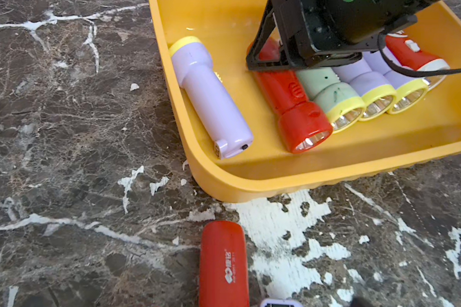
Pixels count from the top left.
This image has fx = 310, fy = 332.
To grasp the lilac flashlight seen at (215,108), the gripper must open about 3.5cm.
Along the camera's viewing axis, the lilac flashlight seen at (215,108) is 29.4cm out.
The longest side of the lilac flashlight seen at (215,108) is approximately 12.2cm.
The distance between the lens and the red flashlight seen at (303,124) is 29.0cm.
